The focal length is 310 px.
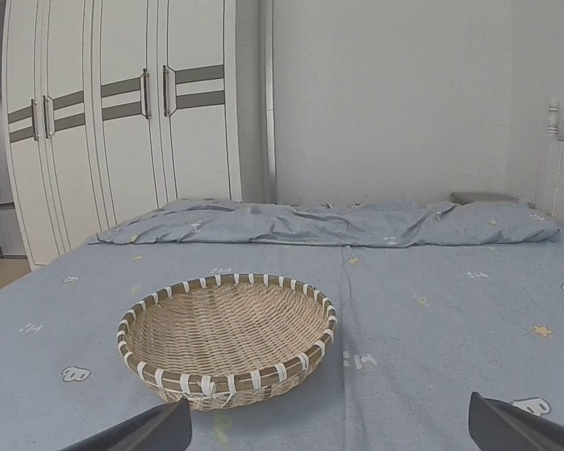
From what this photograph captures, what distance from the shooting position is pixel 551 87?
1.131m

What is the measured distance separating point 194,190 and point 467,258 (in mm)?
1240

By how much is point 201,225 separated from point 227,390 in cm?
77.9

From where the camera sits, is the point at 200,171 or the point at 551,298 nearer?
the point at 551,298

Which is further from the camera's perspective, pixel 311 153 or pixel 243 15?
pixel 311 153

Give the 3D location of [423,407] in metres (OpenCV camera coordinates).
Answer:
(0.157, 0.208, 0.289)

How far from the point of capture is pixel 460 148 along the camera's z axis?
1719 mm

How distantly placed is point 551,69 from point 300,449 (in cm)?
189.5

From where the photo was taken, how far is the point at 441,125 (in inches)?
67.31

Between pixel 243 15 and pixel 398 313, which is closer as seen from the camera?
pixel 398 313

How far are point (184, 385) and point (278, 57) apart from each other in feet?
6.265

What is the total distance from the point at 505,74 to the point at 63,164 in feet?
8.890

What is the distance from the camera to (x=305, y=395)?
329mm

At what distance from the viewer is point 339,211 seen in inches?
43.45

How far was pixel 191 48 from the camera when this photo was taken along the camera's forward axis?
4.359 feet

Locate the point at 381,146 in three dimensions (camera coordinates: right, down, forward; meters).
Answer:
(0.599, -0.496, 1.806)

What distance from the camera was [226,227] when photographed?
3.186ft

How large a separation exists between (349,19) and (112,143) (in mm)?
1508

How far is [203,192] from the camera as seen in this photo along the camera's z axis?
150.0 cm

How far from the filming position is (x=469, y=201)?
1.482 metres

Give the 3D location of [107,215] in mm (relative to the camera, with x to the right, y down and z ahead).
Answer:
(-962, -68, 1610)
